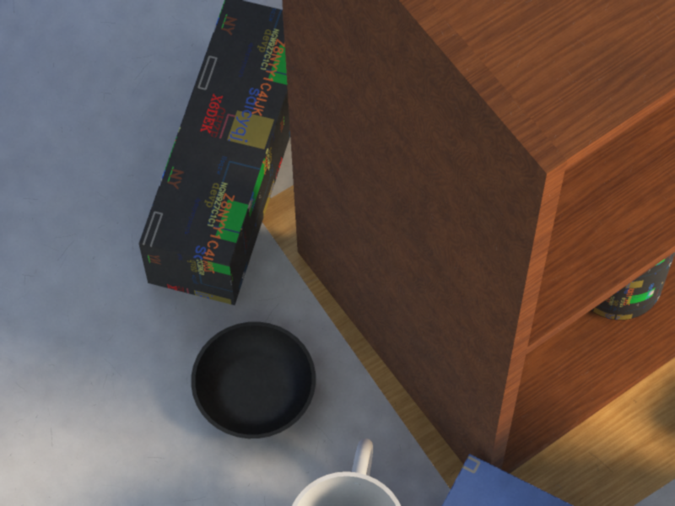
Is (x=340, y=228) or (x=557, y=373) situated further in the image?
(x=557, y=373)

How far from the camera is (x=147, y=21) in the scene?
1.602 meters

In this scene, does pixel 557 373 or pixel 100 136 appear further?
pixel 100 136

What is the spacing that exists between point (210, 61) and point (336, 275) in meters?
0.190

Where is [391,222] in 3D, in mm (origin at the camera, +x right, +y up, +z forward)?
(34, 19, 1255)

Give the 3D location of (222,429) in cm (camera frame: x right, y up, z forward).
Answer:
(-8.2, -12.6, 144.0)

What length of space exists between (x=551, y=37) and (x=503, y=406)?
339mm

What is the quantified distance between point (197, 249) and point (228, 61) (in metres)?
0.154

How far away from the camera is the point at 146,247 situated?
1.446 metres

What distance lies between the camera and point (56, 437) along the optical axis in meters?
1.460

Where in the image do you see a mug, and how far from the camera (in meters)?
[349,486], 1.372 meters

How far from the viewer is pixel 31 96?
1575 millimetres

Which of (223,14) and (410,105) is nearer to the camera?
(410,105)

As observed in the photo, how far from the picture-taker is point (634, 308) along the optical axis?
1457mm

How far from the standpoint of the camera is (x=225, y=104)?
1488mm

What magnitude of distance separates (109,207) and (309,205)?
19.9cm

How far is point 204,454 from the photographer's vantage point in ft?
4.768

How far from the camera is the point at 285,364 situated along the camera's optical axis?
147.6cm
